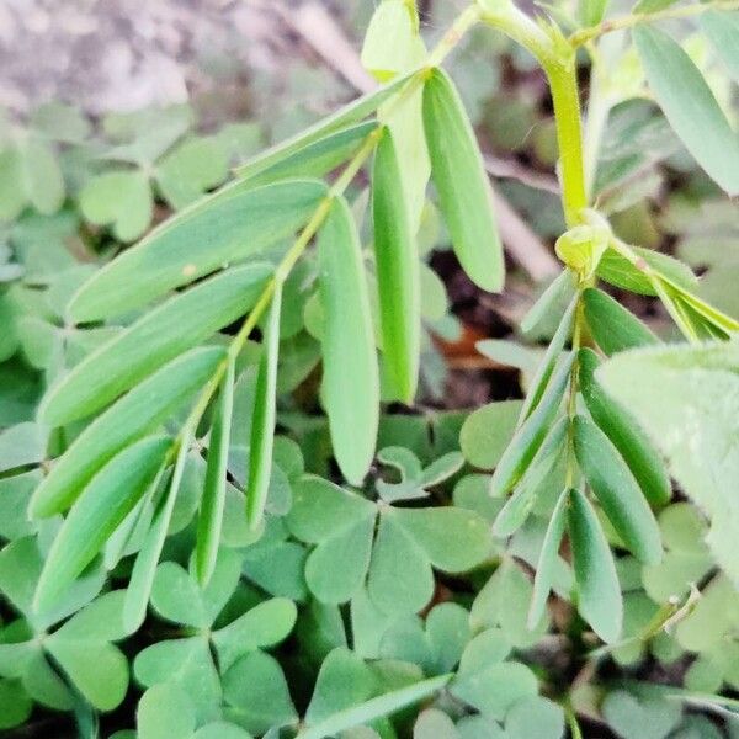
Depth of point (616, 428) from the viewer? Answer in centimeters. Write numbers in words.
Fifteen centimetres
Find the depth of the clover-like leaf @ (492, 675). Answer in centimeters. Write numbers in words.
Seventeen centimetres
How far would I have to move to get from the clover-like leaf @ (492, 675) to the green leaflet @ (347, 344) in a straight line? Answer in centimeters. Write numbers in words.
Six centimetres
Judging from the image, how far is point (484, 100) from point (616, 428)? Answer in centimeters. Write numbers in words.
Nine centimetres
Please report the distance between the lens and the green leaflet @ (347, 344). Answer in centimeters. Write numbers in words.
Thirteen centimetres
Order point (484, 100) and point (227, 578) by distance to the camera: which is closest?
Point (227, 578)
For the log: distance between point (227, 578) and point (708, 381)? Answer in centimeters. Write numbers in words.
Eight centimetres
